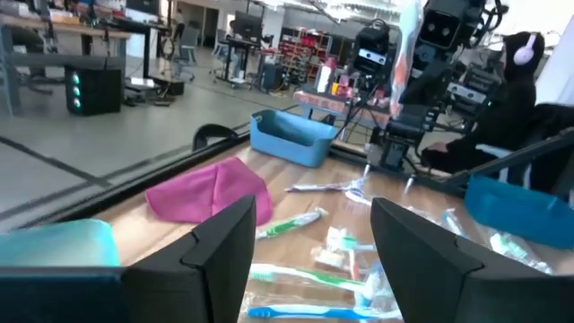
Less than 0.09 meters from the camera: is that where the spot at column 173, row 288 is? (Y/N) Y
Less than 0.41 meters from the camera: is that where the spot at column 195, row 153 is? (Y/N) N
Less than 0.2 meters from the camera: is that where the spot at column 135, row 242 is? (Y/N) N
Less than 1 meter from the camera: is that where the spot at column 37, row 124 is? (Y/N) N
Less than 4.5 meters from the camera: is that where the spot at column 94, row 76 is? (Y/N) Y
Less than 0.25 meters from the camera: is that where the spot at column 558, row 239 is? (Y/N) N
